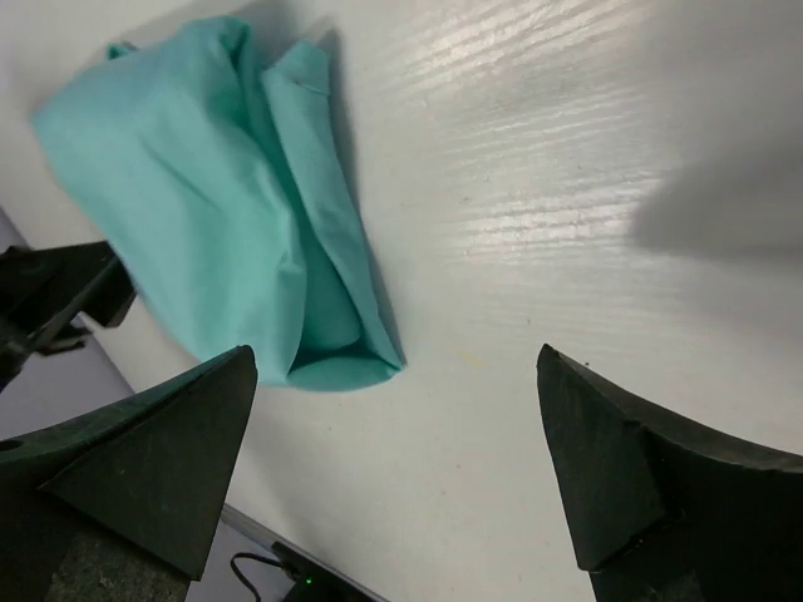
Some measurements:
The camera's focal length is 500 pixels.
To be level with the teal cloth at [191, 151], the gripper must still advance 0.11 metres.
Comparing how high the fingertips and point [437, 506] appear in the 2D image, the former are higher.
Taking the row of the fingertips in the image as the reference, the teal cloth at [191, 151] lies above it.
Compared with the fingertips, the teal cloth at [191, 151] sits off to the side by 0.09 metres left.
